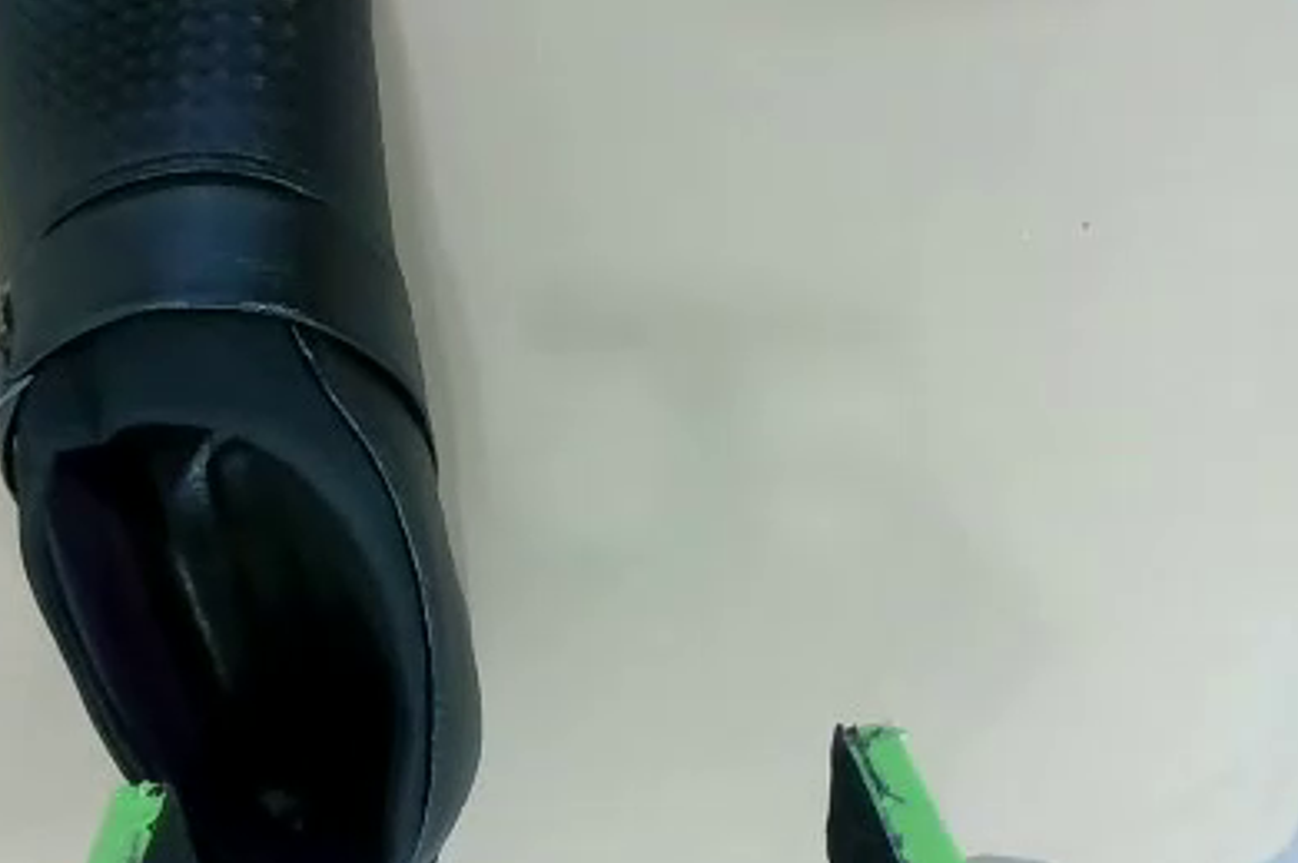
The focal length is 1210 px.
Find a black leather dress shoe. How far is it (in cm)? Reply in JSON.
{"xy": [200, 356], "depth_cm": 17.2}
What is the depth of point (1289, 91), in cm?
25.5
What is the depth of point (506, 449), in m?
0.278
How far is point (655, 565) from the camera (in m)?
0.286
